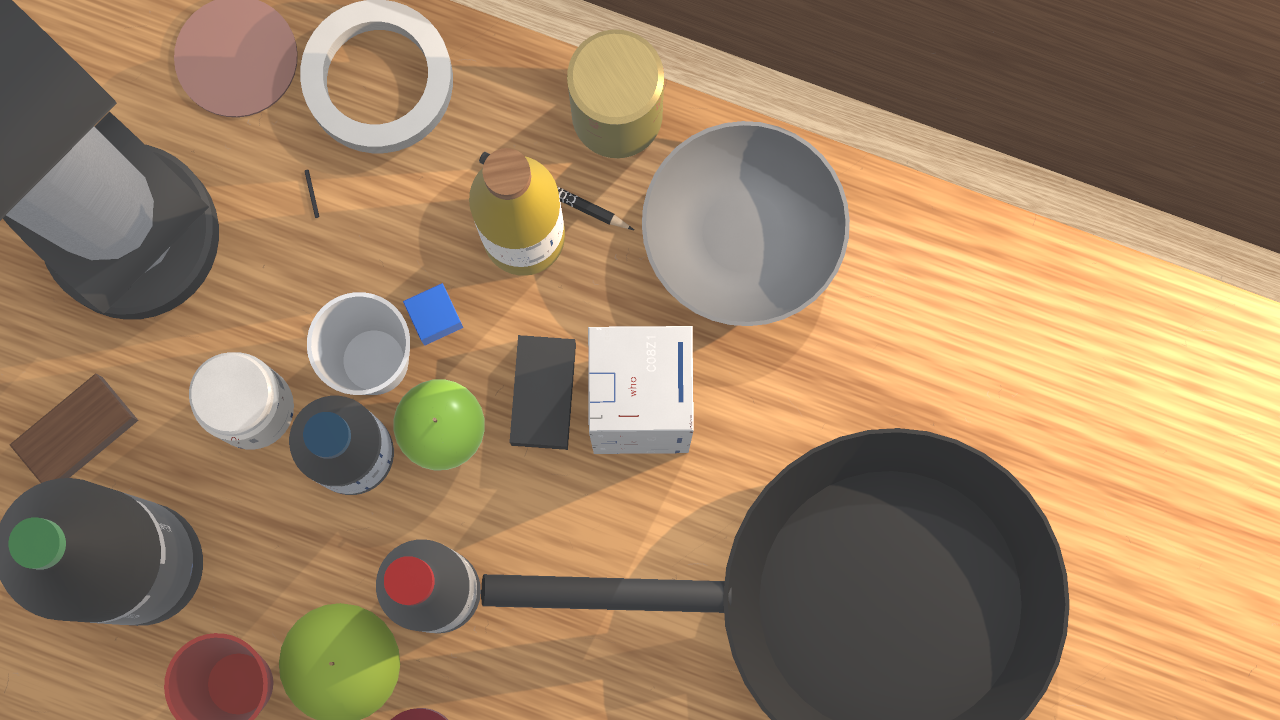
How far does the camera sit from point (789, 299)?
5.718 feet

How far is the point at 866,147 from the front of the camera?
269.6 cm

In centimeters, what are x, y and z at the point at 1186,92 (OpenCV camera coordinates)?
(50.1, -24.5, 224.3)

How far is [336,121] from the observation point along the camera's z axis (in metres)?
1.756

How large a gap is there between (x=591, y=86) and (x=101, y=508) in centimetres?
43.7

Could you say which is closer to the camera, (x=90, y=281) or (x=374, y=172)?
(x=90, y=281)

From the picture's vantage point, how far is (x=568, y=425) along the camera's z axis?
1728mm

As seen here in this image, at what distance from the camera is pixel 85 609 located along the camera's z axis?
1500 mm

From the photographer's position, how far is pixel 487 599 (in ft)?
5.465

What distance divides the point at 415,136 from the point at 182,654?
40.4cm

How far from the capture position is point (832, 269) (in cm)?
173.0

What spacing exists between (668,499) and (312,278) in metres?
0.303

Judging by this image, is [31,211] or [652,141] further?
[652,141]

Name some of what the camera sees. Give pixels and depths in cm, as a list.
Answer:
- cube (433,314): 173.2 cm
- pan (871,586): 173.6 cm

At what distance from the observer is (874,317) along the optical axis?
1.763 meters

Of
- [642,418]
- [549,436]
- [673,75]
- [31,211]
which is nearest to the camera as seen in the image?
[31,211]

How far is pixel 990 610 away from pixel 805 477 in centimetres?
16.3

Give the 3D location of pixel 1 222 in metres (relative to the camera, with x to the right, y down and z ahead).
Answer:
(-0.463, -0.100, 1.772)
